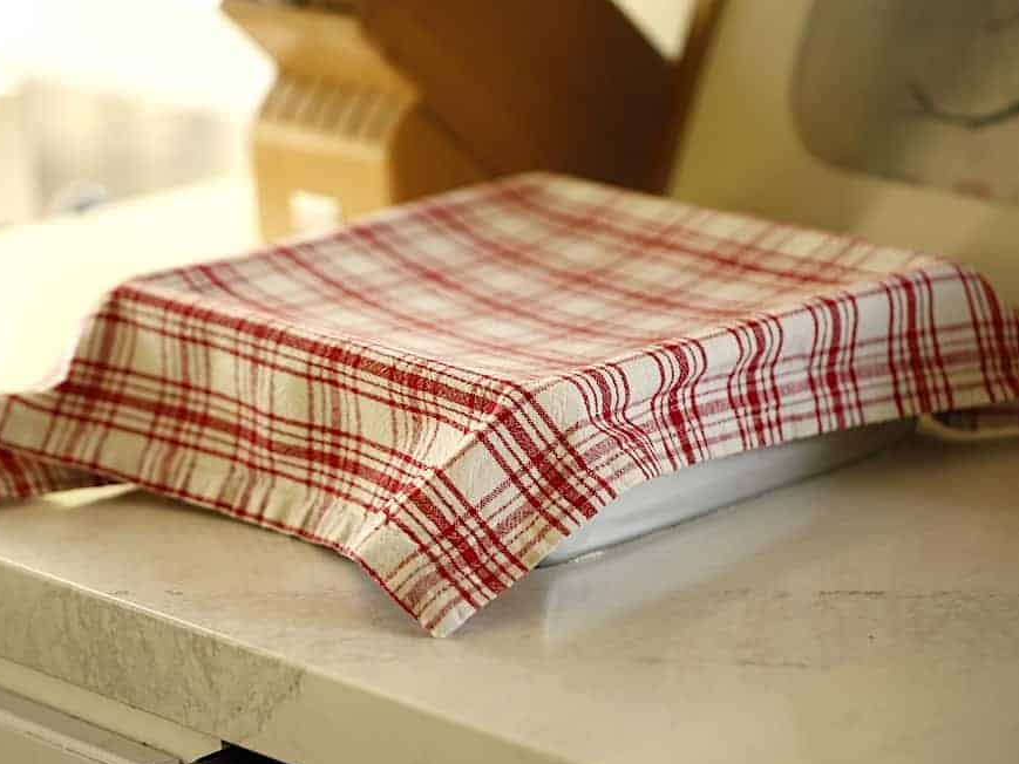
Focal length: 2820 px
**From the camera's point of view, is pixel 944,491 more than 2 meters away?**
no

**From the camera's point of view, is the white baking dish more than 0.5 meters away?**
yes

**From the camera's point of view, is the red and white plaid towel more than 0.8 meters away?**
yes

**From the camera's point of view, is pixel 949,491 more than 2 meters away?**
no

